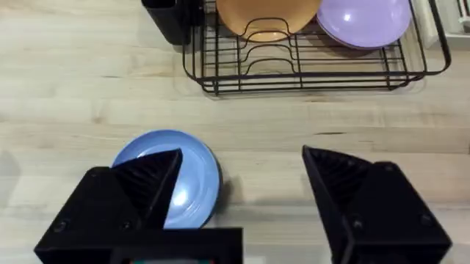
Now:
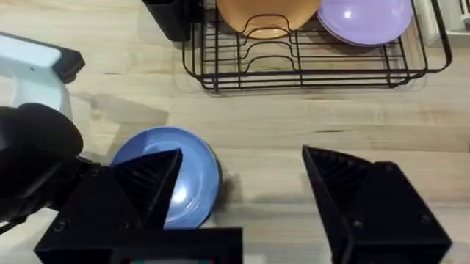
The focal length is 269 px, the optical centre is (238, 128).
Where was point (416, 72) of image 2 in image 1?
[415, 74]
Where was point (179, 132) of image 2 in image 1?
[179, 134]
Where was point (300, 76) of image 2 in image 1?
[300, 79]
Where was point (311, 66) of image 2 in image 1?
[310, 69]
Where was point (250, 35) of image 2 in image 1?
[249, 38]
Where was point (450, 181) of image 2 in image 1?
[451, 183]
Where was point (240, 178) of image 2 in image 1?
[240, 180]
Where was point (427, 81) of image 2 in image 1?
[427, 83]
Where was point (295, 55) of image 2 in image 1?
[295, 58]
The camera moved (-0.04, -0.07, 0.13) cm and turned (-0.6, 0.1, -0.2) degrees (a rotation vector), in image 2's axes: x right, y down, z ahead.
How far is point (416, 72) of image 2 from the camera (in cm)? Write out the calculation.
Match in image 1: (415, 74)
Lens distortion: small
Corrected for the turn = (415, 74) rotated by (0.6, -0.1, 0.2) degrees = (415, 72)
Disparity in x = 415 - 416 = -1 px, too small to triangulate
Estimated depth ≈ 40.8 cm
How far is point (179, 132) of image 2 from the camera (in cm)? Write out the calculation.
Match in image 1: (179, 134)
Lens distortion: small
Corrected for the turn = (179, 134) rotated by (0.6, -0.1, 0.2) degrees = (179, 131)
Disparity in y = 131 - 132 = -1 px, too small to triangulate
Estimated depth ≈ 44.4 cm
